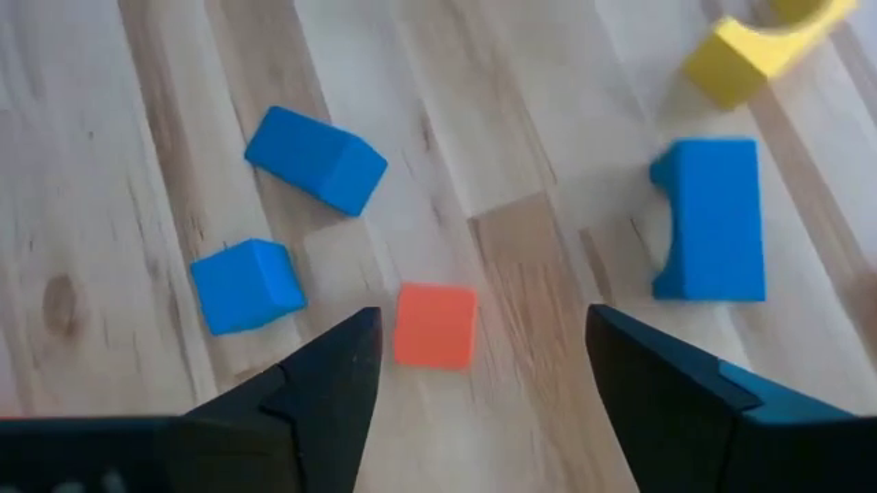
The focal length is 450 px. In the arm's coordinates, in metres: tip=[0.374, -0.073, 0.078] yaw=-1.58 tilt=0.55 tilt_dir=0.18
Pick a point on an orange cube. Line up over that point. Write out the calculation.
Orange cube: at (436, 308)
Spot straight below the gripper: (494, 325)
Error right in the image ≈ -0.021 m
Error up in the image ≈ 0.006 m
Image right, in the arm's axes = (cos(yaw), sin(yaw)) = (cos(-1.58), sin(-1.58)) = (-0.009, -1.000)
Image up, in the arm's axes = (-sin(yaw), cos(yaw)) = (1.000, -0.009)
Move = error right × image right + error up × image up = -0.021 × (-0.009, -1.000) + 0.006 × (1.000, -0.009) = (0.006, 0.021) m
Goal = tip + move = (0.374, -0.073) + (0.006, 0.021) = (0.380, -0.052) m
Distance to move = √(0.006² + 0.021²) = 0.022 m
Already lined up (within 0.02 m)? 0.022 ≥ 0.02, so no
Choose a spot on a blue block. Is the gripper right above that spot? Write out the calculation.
Blue block: at (311, 155)
Spot straight below the gripper: (494, 325)
Error right in the image ≈ -0.076 m
Error up in the image ≈ 0.071 m
Image right, in the arm's axes = (cos(yaw), sin(yaw)) = (cos(-1.58), sin(-1.58)) = (-0.009, -1.000)
Image up, in the arm's axes = (-sin(yaw), cos(yaw)) = (1.000, -0.009)
Move = error right × image right + error up × image up = -0.076 × (-0.009, -1.000) + 0.071 × (1.000, -0.009) = (0.072, 0.075) m
Goal = tip + move = (0.374, -0.073) + (0.072, 0.075) = (0.446, 0.002) m
Distance to move = √(0.072² + 0.075²) = 0.104 m
Lined up (within 0.02 m)? 0.104 ≥ 0.02, so no
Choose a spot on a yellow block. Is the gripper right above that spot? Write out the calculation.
Yellow block: at (744, 55)
Spot straight below the gripper: (494, 325)
Error right in the image ≈ 0.097 m
Error up in the image ≈ 0.101 m
Image right, in the arm's axes = (cos(yaw), sin(yaw)) = (cos(-1.58), sin(-1.58)) = (-0.009, -1.000)
Image up, in the arm's axes = (-sin(yaw), cos(yaw)) = (1.000, -0.009)
Move = error right × image right + error up × image up = 0.097 × (-0.009, -1.000) + 0.101 × (1.000, -0.009) = (0.100, -0.098) m
Goal = tip + move = (0.374, -0.073) + (0.100, -0.098) = (0.474, -0.171) m
Distance to move = √(0.100² + (-0.098)²) = 0.140 m
Lined up (within 0.02 m)? 0.140 ≥ 0.02, so no
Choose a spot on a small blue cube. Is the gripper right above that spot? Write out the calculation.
Small blue cube: at (248, 288)
Spot straight below the gripper: (494, 325)
Error right in the image ≈ -0.095 m
Error up in the image ≈ 0.013 m
Image right, in the arm's axes = (cos(yaw), sin(yaw)) = (cos(-1.58), sin(-1.58)) = (-0.009, -1.000)
Image up, in the arm's axes = (-sin(yaw), cos(yaw)) = (1.000, -0.009)
Move = error right × image right + error up × image up = -0.095 × (-0.009, -1.000) + 0.013 × (1.000, -0.009) = (0.014, 0.095) m
Goal = tip + move = (0.374, -0.073) + (0.014, 0.095) = (0.388, 0.022) m
Distance to move = √(0.014² + 0.095²) = 0.096 m
Lined up (within 0.02 m)? 0.096 ≥ 0.02, so no
